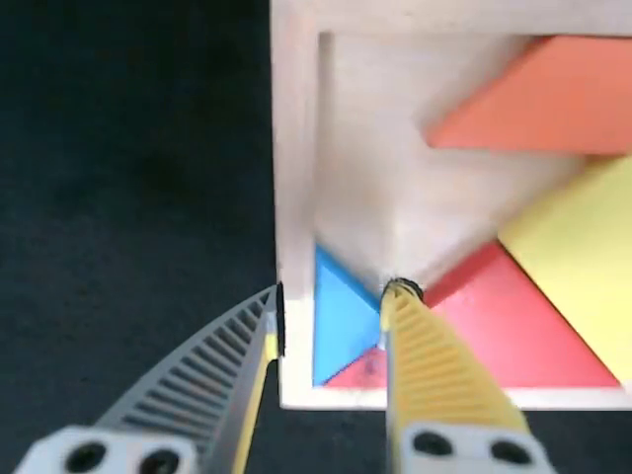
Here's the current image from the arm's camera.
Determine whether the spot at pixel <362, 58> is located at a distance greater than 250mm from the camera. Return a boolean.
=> False
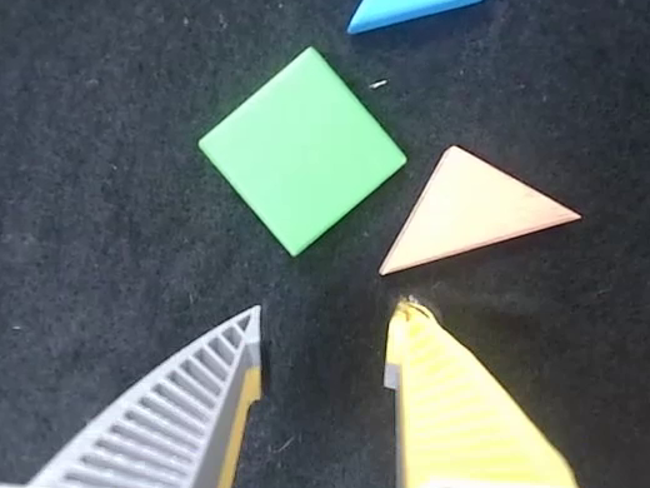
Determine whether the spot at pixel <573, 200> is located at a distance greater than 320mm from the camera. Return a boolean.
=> False
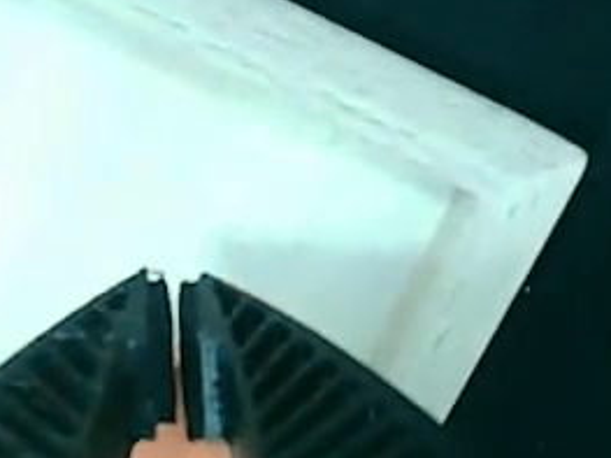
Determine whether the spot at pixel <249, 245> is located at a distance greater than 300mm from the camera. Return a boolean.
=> False
